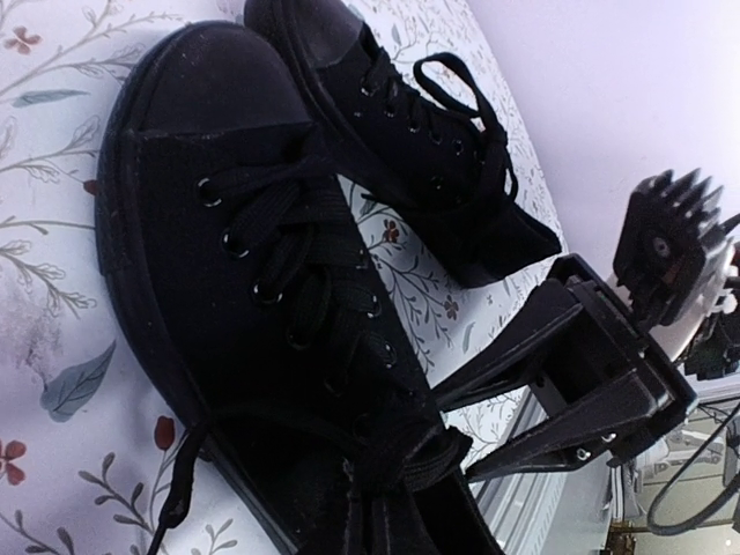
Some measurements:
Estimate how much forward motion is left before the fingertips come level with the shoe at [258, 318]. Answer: Roughly 30 millimetres.
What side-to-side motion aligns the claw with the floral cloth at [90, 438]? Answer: Left 83 millimetres.
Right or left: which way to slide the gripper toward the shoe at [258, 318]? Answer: Left.
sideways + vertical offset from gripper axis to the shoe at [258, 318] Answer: Left 31 millimetres and up 29 millimetres.
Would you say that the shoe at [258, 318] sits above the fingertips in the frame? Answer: Yes.
